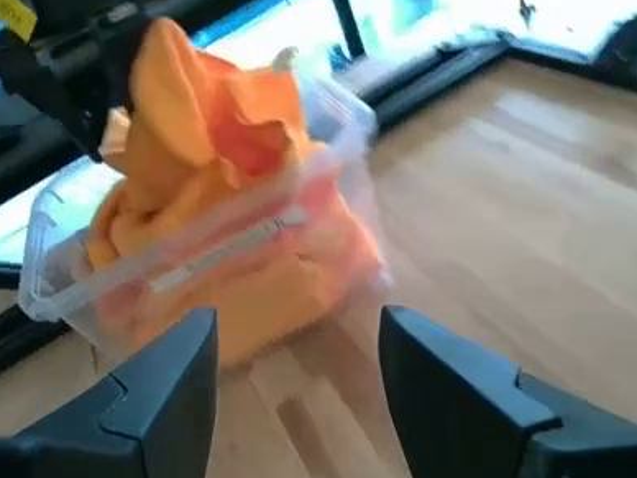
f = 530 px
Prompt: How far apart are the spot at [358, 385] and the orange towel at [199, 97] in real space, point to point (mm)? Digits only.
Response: 223

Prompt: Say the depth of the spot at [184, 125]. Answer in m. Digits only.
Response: 0.330

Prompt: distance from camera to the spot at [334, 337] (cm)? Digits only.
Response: 41.3

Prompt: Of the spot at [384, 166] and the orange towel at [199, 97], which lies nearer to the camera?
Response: orange towel at [199, 97]

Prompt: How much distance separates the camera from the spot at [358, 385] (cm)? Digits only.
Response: 37.6

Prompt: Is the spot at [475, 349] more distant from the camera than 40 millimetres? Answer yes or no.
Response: Yes.

